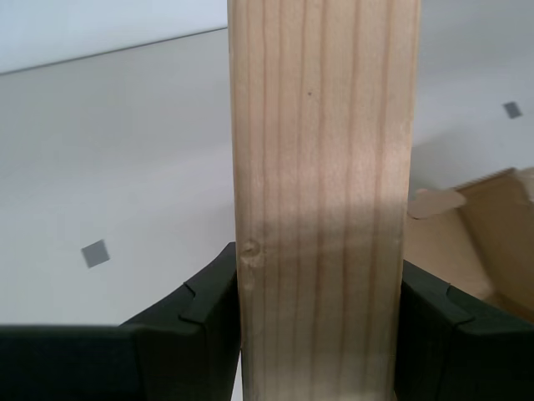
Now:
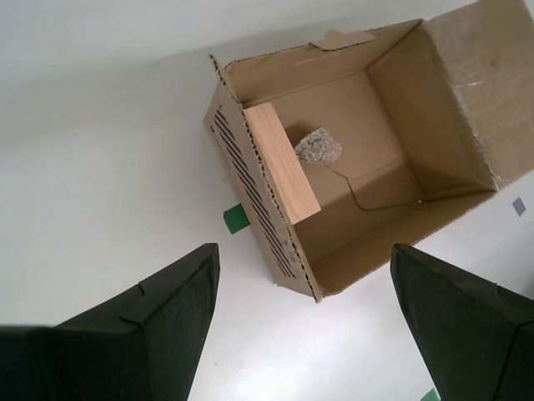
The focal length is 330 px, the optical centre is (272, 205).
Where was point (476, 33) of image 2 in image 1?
out of view
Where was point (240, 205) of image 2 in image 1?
hidden
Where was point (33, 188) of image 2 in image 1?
hidden
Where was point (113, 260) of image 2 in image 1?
hidden
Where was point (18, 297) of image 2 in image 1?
out of view
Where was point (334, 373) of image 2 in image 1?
out of view
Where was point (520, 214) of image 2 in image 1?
out of view
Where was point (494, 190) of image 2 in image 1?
out of view
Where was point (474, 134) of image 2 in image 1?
out of view
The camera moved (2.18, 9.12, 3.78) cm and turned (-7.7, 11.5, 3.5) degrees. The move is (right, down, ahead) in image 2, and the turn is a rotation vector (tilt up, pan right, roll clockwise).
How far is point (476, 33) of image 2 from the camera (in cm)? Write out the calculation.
In image 1: out of view, so can't triangulate
Depth ~ 32.0 cm
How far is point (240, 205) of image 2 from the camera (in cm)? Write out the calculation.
In image 1: hidden, so can't triangulate
Depth ~ 36.1 cm
